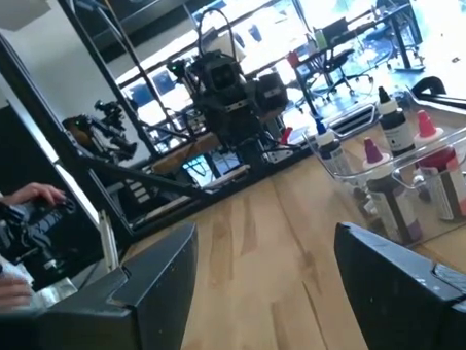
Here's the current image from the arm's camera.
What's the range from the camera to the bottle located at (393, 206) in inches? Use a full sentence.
Looking through the camera, the bottle located at (393, 206) is about 13.4 in away.
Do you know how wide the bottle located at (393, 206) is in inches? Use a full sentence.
Side to side, the width of the bottle located at (393, 206) is about 1.2 in.
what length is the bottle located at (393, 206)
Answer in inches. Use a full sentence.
Tip to tip, the bottle located at (393, 206) measures about 4.8 in.
